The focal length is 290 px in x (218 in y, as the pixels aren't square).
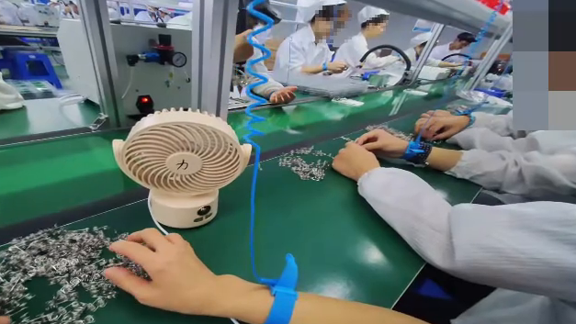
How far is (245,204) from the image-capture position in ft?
1.485

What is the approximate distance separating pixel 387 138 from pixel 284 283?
0.535m

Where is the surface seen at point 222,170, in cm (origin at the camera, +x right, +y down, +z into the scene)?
(-7.7, 1.3, 33.1)

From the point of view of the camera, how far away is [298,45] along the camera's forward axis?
74.87 inches

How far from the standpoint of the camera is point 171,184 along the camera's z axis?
324mm

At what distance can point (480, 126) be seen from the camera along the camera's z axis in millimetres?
968

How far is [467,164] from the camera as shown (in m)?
0.693

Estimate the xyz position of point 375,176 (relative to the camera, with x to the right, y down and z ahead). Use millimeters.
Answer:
(142, 34, 516)

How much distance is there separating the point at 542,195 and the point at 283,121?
2.516 feet

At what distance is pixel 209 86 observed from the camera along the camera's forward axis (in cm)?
41.4

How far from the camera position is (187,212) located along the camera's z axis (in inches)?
14.05

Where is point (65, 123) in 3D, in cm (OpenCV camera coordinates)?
(-67.2, -15.7, 81.9)

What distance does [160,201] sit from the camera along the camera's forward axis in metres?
0.356

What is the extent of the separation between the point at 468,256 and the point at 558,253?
7.1 cm

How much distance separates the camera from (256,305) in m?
0.242
